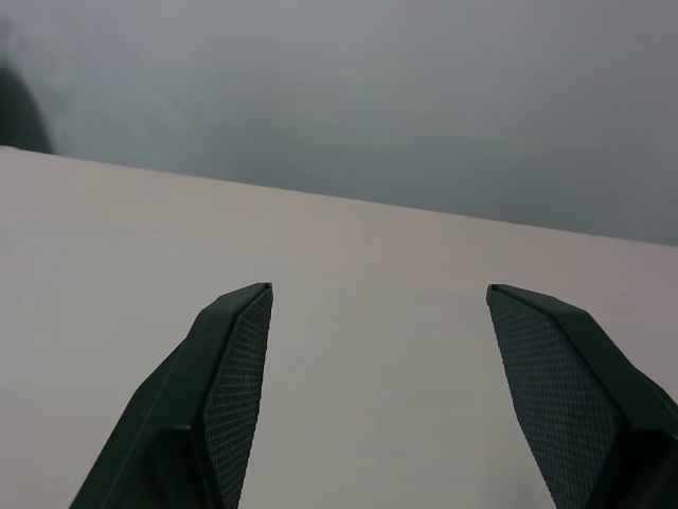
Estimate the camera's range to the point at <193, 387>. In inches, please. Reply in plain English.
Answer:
About 2.4 in.
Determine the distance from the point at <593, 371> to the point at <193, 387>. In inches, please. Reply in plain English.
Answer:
Around 2.4 in.
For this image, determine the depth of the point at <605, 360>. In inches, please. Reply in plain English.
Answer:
Looks like 2.6 in.
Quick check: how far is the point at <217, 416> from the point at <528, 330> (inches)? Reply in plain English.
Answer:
approx 2.4 in
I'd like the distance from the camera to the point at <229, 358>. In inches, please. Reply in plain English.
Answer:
The depth is 2.7 in.
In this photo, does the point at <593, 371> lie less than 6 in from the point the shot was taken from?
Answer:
yes
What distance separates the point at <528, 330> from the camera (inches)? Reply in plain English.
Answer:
About 3.3 in.
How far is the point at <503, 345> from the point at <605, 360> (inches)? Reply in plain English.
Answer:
About 1.2 in apart.
